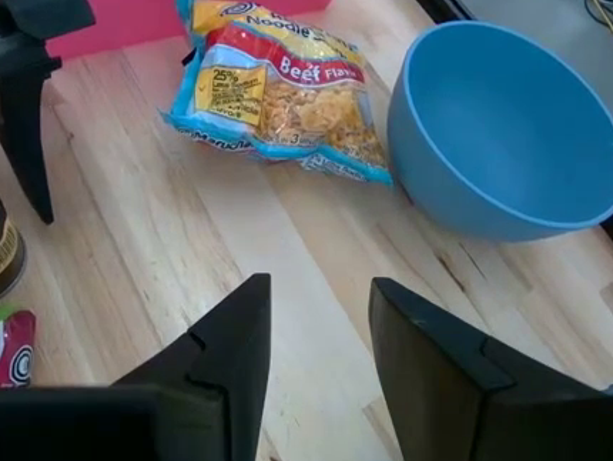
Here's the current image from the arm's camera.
the packet near (271, 100) vertical alignment error from the gripper's centerline, hand camera (m; count down as positive)	-0.024
the blue bowl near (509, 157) forward separation from the fingertips along the gripper's pointing direction (m)	0.233
gripper lateral delta to the packet near (271, 100) (m; count right as positive)	-0.016
